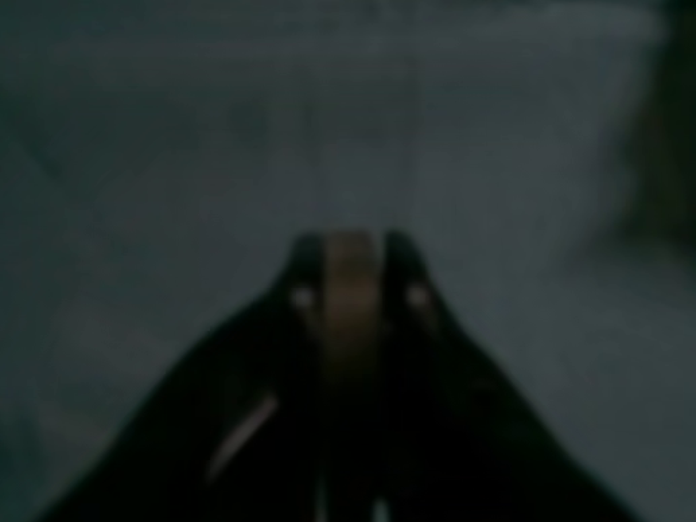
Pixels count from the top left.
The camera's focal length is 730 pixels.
* **estimated depth of point [427, 43]:** 21.6 centimeters.
* **point [265, 90] observed depth:** 21.2 centimeters.
* **distance camera to point [57, 123]:** 20.8 centimeters.
